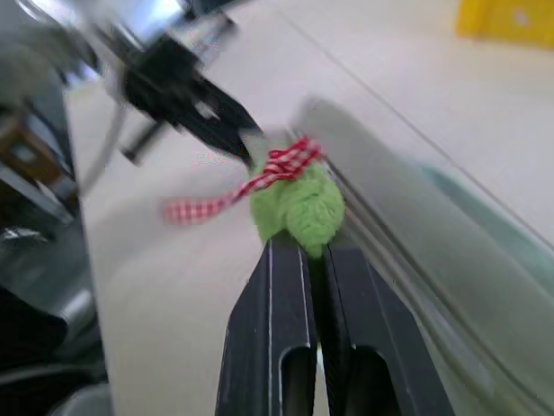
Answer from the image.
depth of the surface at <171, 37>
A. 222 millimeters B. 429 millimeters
A. 222 millimeters
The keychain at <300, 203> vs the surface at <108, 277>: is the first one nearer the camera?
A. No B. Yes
B. Yes
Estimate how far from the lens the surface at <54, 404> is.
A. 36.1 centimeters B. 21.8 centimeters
A. 36.1 centimeters
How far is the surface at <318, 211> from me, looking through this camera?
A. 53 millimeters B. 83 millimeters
B. 83 millimeters
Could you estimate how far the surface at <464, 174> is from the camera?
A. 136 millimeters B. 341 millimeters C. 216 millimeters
B. 341 millimeters
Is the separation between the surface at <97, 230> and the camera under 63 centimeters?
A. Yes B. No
A. Yes
